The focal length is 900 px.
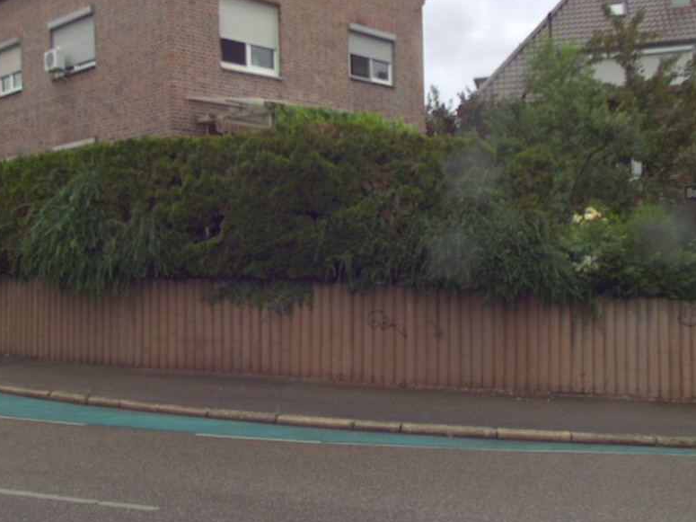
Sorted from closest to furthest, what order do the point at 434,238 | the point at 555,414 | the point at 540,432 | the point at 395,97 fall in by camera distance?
the point at 540,432
the point at 555,414
the point at 434,238
the point at 395,97

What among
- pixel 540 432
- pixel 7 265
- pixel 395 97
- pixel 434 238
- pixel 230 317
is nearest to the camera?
pixel 540 432

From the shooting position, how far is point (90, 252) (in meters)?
15.7

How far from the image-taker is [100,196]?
50.2 ft

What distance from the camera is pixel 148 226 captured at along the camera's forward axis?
591 inches

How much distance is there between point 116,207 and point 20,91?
28.0 feet

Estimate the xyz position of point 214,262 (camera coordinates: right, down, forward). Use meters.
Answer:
(-2.27, 0.03, 14.98)

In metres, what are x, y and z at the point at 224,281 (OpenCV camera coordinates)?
(-2.11, 0.35, 15.14)

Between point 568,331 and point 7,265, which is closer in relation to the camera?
point 568,331

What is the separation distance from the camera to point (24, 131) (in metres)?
21.6

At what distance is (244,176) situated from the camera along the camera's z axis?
47.7 feet

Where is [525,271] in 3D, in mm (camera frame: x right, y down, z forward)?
(2717, 168, 14037)

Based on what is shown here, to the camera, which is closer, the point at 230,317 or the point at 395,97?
the point at 230,317

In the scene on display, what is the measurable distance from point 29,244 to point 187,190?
11.3 ft

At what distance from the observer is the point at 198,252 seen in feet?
49.1

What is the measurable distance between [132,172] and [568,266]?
7373mm

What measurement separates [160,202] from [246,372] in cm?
316

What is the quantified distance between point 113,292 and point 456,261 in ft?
20.2

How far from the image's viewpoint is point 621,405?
44.1 feet

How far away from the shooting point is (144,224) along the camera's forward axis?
15.0 meters

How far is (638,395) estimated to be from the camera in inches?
569

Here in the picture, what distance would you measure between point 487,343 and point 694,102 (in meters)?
16.8

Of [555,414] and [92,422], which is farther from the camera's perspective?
[555,414]
